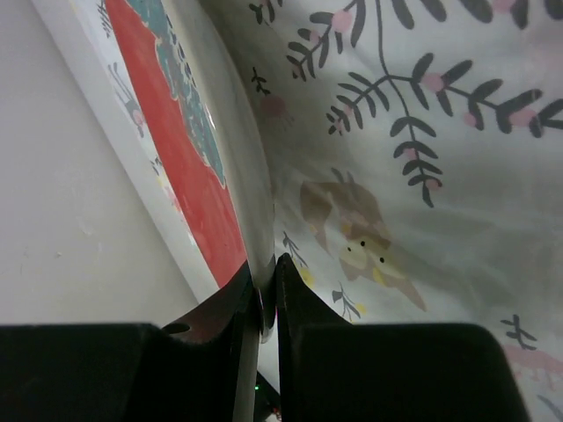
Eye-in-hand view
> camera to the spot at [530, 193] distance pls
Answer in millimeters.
The depth is 81 mm.
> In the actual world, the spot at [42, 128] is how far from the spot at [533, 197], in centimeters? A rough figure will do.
72 cm
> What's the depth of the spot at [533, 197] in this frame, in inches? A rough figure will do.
About 3 in.
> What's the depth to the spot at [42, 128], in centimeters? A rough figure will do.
Estimated at 60 cm.
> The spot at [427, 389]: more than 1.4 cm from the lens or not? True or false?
true
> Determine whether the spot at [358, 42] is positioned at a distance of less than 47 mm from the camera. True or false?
false
